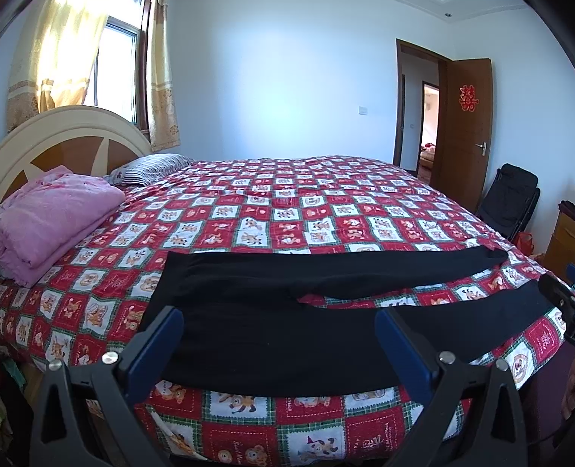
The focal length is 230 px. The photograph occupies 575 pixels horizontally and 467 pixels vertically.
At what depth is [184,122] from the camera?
2164 millimetres

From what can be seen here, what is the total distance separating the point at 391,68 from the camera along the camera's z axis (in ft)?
6.391

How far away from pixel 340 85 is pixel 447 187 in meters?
1.864

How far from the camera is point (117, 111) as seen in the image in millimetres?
1220

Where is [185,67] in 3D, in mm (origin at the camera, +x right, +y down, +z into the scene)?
(-1083, -1829, 1847)

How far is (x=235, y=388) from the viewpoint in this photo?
9.40 inches

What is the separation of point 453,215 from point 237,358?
893 mm

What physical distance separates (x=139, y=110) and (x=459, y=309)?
7.466 ft

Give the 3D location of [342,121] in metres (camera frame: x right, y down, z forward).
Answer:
(0.609, -1.232, 2.278)

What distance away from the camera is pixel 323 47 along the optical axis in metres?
1.864

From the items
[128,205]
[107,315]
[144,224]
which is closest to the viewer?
[107,315]

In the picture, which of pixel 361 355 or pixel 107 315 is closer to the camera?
pixel 361 355

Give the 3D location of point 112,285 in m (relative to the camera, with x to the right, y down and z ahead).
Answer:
(-0.364, 0.106, 0.370)

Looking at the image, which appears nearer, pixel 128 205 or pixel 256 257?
pixel 256 257

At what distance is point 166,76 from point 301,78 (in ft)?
4.459

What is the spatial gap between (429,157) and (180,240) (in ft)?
16.252

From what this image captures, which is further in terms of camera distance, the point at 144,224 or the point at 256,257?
the point at 144,224

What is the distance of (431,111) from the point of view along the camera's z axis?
3544 mm

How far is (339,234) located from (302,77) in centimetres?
220.0

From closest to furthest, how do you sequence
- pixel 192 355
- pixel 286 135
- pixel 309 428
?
pixel 309 428 → pixel 192 355 → pixel 286 135

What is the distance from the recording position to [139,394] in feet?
0.191

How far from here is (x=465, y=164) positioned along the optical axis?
2.041 m

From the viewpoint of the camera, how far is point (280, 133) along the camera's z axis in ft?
7.633
